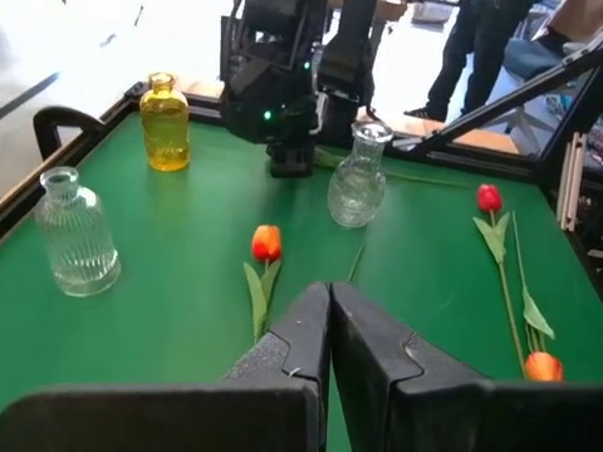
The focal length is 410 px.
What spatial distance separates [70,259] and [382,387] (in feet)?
1.286

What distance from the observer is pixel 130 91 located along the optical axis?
71.6 cm

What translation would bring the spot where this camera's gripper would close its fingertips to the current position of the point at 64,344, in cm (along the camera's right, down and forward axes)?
(-22.5, 8.9, 25.5)

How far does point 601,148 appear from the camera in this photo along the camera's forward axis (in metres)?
2.700

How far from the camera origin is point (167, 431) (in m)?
0.035

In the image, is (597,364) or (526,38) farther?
(526,38)

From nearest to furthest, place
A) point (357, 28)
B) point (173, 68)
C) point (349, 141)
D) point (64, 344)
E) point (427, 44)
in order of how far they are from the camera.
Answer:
point (64, 344) → point (357, 28) → point (349, 141) → point (173, 68) → point (427, 44)

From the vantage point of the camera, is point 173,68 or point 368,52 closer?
point 368,52

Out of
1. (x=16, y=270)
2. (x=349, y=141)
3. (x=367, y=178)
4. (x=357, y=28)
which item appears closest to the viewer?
(x=16, y=270)

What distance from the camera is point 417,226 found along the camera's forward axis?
0.575 metres

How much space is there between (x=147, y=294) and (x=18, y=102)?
242.7cm

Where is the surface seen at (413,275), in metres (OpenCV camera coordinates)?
(0.137, 0.061, 0.501)

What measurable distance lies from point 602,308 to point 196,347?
1.600 ft

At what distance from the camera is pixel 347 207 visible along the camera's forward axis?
0.532 metres

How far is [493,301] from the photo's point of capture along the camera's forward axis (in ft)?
1.601

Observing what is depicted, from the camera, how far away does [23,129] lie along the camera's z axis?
203.6 centimetres

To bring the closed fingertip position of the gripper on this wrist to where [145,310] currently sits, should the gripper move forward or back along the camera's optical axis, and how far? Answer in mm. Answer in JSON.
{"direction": "forward", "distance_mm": 296}

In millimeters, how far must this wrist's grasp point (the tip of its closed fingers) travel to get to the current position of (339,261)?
394

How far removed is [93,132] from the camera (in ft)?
2.018

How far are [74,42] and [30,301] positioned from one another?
3.278m

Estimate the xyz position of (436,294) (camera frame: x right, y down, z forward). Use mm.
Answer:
(159, 81, 483)

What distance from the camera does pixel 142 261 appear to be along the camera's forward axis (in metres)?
0.454

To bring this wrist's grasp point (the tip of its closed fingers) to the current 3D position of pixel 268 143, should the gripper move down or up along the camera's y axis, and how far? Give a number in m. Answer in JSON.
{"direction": "up", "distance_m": 0.121}

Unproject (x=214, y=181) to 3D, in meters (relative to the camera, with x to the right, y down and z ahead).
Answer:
(-0.126, -0.064, 0.585)

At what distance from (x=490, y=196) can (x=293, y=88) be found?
34.7 centimetres

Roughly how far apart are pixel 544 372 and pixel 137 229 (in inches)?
18.24

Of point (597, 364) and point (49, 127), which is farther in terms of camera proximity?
point (49, 127)
